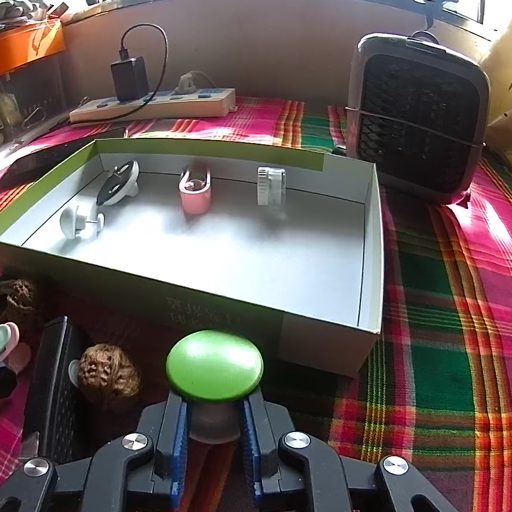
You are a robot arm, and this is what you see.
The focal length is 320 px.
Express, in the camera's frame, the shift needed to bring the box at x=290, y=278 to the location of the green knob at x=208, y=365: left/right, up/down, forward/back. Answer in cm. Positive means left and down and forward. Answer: 4.5, 3.3, -6.8
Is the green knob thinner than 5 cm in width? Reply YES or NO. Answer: YES.
